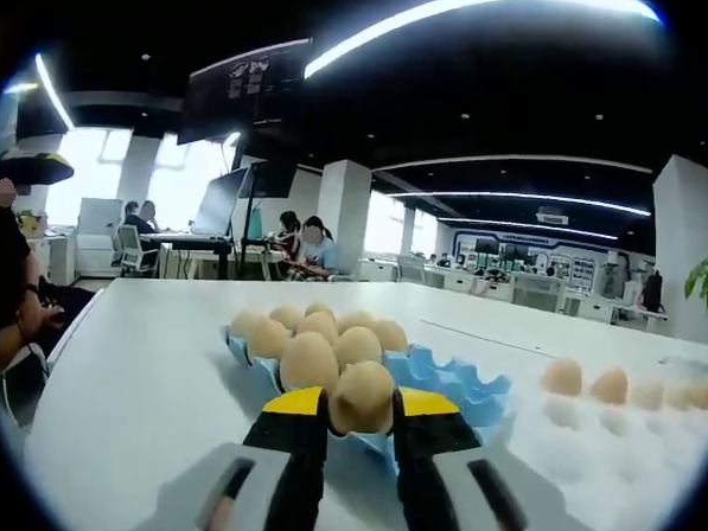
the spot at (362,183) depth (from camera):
4.70 m
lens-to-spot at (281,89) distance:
0.66 m
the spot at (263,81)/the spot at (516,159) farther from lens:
the spot at (516,159)
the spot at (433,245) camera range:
5.67 m
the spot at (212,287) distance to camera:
0.54 m
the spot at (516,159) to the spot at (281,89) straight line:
3.89 m
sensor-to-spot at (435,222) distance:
5.67 m
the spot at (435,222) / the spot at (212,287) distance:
5.73 m
